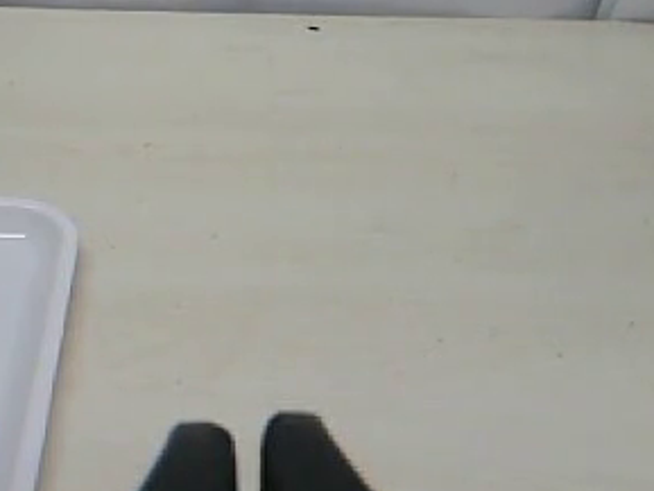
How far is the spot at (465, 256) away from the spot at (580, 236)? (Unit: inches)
2.2
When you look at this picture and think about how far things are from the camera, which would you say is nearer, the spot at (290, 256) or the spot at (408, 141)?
spot at (290, 256)
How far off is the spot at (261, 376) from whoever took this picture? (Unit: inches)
15.9
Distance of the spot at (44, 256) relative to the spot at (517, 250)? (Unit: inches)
7.9
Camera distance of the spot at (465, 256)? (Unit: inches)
18.9
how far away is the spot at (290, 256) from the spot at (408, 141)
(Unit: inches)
4.8
